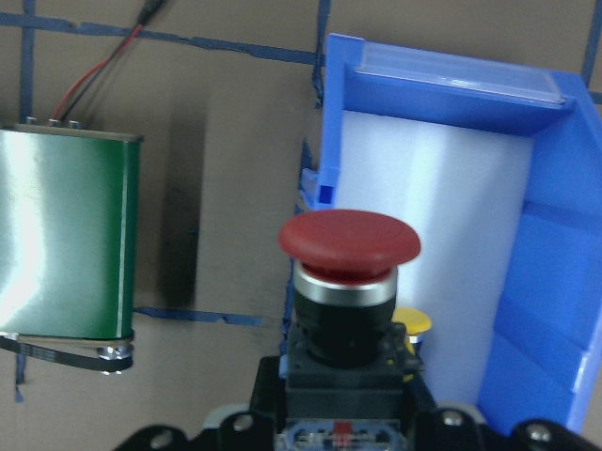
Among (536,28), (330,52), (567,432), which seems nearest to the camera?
(567,432)

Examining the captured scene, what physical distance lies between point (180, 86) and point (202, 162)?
0.212 ft

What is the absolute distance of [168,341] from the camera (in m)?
0.407

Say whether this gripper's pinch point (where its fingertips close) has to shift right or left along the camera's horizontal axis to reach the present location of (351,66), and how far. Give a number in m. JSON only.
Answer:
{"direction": "right", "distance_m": 0.022}

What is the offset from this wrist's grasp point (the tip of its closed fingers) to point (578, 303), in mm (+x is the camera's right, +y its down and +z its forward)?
(177, -4, 138)

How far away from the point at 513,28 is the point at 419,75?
0.132 metres

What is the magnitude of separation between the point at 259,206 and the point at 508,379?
0.842 ft

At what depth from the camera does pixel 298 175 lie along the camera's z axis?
0.386m

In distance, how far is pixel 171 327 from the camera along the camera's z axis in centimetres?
40.5

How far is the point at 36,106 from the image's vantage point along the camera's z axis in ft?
1.191

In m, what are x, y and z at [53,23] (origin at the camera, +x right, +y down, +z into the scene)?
(-0.202, -0.164, 0.352)

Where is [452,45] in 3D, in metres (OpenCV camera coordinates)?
(0.128, -0.154, 0.374)

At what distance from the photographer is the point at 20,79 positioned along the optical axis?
35.9 centimetres

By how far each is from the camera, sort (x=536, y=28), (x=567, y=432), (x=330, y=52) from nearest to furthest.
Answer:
(x=567, y=432), (x=330, y=52), (x=536, y=28)

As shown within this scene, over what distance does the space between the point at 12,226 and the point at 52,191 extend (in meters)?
0.040

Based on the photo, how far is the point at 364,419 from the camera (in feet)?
0.433

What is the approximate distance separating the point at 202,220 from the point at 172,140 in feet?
0.240

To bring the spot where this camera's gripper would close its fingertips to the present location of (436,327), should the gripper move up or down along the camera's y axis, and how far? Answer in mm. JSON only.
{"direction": "down", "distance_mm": 32}

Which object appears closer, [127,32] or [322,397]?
[322,397]

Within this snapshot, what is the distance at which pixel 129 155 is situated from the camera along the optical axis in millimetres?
311

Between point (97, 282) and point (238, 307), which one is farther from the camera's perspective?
point (238, 307)

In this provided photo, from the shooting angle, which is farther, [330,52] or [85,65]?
[85,65]

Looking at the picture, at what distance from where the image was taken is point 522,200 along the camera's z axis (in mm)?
369

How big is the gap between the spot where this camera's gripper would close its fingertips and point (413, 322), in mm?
213

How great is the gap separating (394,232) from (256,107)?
26.9 centimetres

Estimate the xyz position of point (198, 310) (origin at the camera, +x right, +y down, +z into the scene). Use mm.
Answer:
(-96, 78, 403)

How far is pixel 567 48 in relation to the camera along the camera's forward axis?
379mm
